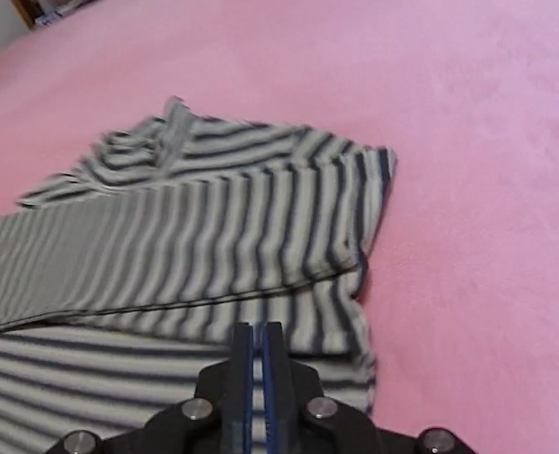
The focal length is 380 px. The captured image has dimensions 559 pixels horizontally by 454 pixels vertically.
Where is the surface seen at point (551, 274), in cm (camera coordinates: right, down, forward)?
(17.5, 2.9, 19.6)

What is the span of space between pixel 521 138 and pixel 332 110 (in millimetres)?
174

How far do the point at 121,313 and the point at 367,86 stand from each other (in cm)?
30.1

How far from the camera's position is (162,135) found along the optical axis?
370mm

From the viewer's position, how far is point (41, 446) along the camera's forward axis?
0.689 ft

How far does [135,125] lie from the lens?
43.2cm

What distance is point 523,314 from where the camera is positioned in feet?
0.622

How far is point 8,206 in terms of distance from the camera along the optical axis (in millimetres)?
425

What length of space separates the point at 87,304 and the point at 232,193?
150 millimetres

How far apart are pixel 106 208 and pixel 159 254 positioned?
97mm

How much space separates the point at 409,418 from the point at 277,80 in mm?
350

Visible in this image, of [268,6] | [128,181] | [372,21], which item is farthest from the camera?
[268,6]

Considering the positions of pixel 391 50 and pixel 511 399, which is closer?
pixel 511 399

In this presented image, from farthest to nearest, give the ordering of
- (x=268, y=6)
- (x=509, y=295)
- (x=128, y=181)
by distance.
(x=268, y=6) > (x=128, y=181) > (x=509, y=295)

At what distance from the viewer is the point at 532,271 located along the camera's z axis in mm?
202

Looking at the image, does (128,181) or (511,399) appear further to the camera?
(128,181)

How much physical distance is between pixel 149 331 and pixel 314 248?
12.7 centimetres

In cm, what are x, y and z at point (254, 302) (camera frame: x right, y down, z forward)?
(-1.6, 4.9, 24.1)

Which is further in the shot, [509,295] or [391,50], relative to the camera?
[391,50]

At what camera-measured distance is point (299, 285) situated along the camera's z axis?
9.40 inches

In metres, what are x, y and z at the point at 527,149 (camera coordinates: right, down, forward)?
(0.201, -0.062, 0.254)

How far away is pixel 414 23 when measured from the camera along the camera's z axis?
0.407 metres

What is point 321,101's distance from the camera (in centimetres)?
35.4
